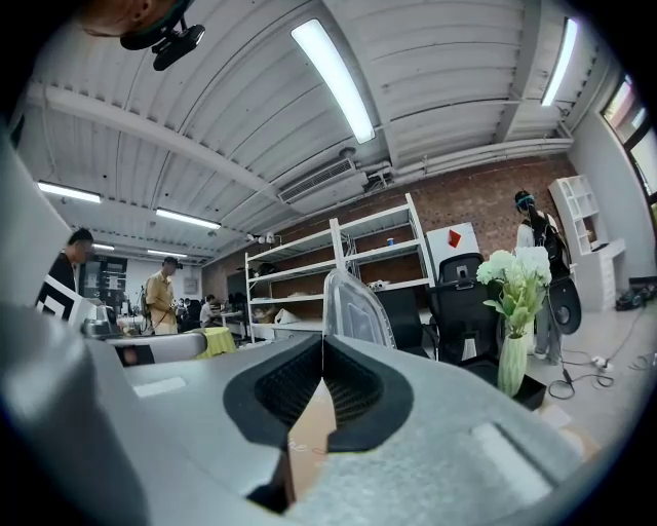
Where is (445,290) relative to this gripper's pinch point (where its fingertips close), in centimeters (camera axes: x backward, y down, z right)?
(-68.2, 13.3, 73.2)

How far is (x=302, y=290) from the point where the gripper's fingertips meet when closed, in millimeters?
2832

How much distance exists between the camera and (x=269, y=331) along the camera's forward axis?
3101 mm

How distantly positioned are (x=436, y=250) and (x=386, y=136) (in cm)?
143.1

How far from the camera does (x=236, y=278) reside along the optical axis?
329.6 centimetres

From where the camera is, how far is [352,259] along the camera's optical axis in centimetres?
184.0

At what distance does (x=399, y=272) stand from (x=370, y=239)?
0.678 metres

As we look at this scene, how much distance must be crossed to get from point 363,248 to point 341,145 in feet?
4.969

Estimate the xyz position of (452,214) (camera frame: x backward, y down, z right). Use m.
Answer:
(-1.797, -0.645, 1.816)

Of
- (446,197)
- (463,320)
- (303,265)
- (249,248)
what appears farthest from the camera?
(249,248)

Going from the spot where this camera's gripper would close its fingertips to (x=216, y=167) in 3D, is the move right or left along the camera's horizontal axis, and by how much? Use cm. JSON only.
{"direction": "left", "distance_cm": 136.9}

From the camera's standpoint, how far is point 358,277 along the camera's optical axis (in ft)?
7.576

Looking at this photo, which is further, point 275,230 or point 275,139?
point 275,230

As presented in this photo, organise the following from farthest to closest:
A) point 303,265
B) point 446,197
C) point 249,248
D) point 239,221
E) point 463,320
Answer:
point 249,248, point 239,221, point 303,265, point 446,197, point 463,320

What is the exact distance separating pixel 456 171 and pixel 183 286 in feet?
27.162

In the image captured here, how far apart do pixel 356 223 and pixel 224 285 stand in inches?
182.09

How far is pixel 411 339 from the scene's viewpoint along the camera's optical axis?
1.138 meters

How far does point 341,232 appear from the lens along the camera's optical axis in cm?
209.0

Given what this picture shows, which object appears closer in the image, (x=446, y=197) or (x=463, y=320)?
(x=463, y=320)

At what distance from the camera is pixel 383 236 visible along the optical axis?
2.264 meters

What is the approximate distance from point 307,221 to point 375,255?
1.710 meters

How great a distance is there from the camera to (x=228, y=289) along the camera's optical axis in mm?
3489

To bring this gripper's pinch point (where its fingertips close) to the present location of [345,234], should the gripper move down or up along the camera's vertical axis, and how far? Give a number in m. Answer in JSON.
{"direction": "up", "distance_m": 0.411}

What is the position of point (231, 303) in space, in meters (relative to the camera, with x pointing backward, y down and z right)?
(-3.481, 1.114, -2.350)

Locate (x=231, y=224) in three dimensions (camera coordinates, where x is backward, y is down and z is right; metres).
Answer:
(-3.383, -0.848, -2.265)

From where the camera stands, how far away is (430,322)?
43.06 inches

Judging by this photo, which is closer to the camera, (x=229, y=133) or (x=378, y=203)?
(x=229, y=133)
